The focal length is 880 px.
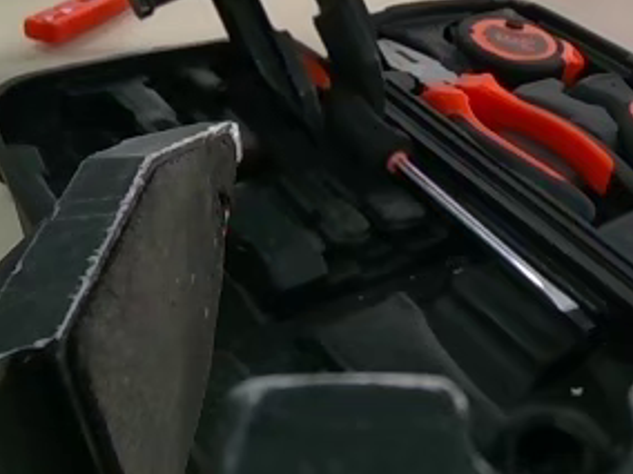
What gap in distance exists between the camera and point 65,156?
324mm

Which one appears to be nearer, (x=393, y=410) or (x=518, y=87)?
(x=393, y=410)

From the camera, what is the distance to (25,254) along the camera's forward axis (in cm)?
7.2

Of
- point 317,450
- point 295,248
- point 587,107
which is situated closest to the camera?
point 317,450

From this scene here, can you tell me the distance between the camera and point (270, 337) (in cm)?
26.4

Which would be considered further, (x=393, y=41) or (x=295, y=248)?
(x=393, y=41)

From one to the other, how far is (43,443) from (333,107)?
0.284 m

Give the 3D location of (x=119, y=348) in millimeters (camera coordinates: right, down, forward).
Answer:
(-14, 8, 71)

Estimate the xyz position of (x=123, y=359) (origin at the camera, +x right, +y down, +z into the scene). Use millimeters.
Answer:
(-14, 9, 71)

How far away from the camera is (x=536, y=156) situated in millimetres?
350

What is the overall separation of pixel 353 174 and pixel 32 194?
10.6cm

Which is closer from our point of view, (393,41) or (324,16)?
(324,16)

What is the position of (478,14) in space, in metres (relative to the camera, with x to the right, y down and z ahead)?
(0.086, -0.119, 0.456)

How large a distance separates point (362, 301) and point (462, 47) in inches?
7.25

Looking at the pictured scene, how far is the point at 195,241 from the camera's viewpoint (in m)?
0.092

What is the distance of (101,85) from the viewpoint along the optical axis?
347mm

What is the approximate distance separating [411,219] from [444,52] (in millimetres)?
138

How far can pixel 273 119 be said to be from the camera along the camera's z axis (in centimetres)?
34.7

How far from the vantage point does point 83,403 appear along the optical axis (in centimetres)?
6.7

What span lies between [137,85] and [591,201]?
0.596 feet

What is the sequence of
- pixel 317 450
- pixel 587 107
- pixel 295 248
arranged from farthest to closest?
pixel 587 107 → pixel 295 248 → pixel 317 450

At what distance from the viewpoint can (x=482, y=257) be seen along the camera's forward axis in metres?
0.295

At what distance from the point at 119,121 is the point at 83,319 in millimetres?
282
